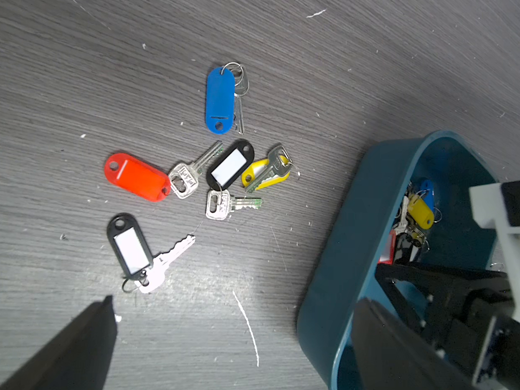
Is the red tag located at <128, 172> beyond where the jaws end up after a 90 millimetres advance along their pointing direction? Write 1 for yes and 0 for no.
1
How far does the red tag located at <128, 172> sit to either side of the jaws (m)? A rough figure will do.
Measured sideways from the fingers, the position of the red tag located at <128, 172> is 0.07 metres to the left.
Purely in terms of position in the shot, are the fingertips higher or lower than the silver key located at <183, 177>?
In the shot, the fingertips appear lower than the silver key located at <183, 177>.
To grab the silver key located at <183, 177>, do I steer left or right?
To center on the silver key located at <183, 177>, the arm must translate left.
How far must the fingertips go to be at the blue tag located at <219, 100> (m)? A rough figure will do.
The Euclidean distance from the gripper fingertips to the blue tag located at <219, 100> is 0.16 metres.
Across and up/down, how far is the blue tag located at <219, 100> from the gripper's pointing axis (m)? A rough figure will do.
Aligning the claw with the blue tag located at <219, 100> in the gripper frame takes 0.01 metres to the left and 0.03 metres up.
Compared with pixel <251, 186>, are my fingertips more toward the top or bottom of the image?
The fingertips are closer to the bottom edge than pixel <251, 186>.
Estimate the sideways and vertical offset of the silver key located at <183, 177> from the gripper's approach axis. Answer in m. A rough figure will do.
To line the gripper up with the silver key located at <183, 177> in its own frame, it should move 0.03 metres to the left and 0.02 metres down.
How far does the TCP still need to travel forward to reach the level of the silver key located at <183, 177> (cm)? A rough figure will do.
The fingertips would come level with the silver key located at <183, 177> after a forward move of 13 centimetres.
